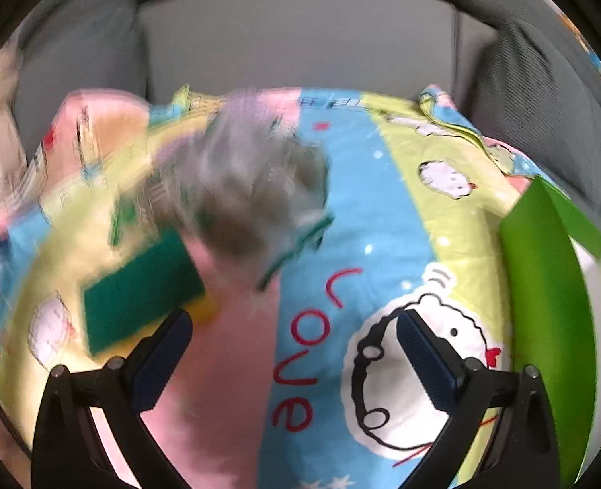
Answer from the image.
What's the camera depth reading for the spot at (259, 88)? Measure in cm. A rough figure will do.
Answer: 44
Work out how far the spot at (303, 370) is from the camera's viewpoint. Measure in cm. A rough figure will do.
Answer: 12
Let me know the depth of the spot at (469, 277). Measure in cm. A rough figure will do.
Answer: 15
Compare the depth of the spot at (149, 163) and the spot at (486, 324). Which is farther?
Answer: spot at (149, 163)
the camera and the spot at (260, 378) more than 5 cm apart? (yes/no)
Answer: Yes
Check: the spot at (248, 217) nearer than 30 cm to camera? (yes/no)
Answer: Yes
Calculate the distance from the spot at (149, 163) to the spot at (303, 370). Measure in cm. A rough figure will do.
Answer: 33
